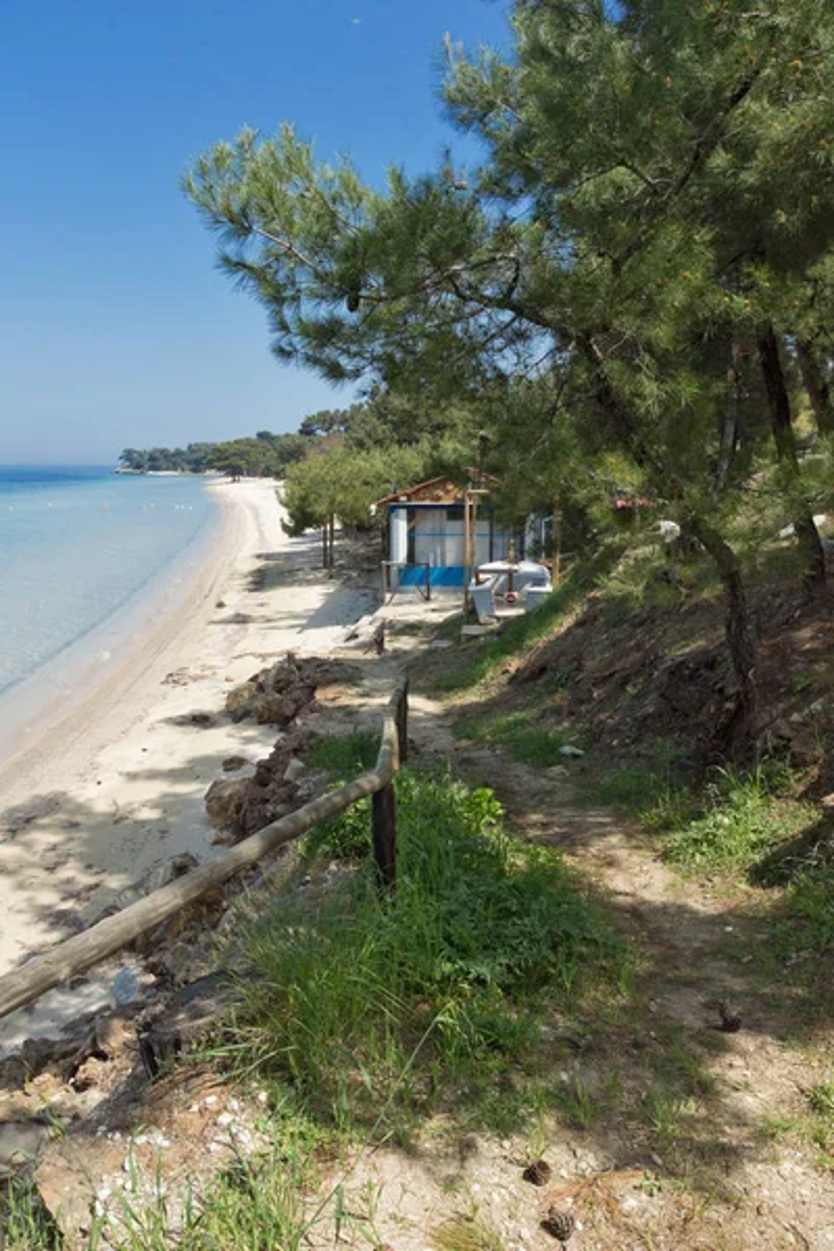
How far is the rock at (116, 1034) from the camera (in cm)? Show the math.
Edge pixels: (113, 1015), (113, 1060)
Physical size ≈ 27.5 cm
Size in the image = 1060 - 1015 = 45 px
Focal length ≈ 850 px
Distance = focal length × physical size / size in the image = 850 × 27.5 / 45 = 519.4 cm
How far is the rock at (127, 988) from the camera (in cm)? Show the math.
Edge pixels: (125, 965), (125, 1006)
Physical size ≈ 29.8 cm
Size in the image = 1006 - 965 = 41 px
Distance = focal length × physical size / size in the image = 850 × 29.8 / 41 = 617.8 cm
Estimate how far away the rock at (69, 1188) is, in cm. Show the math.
Edge pixels: (49, 1145), (81, 1250)
Physical size ≈ 32.3 cm
Size in the image = √((81 - 49)² + (1250 - 1145)²) = 110 px
Distance = focal length × physical size / size in the image = 850 × 32.3 / 110 = 249.6 cm
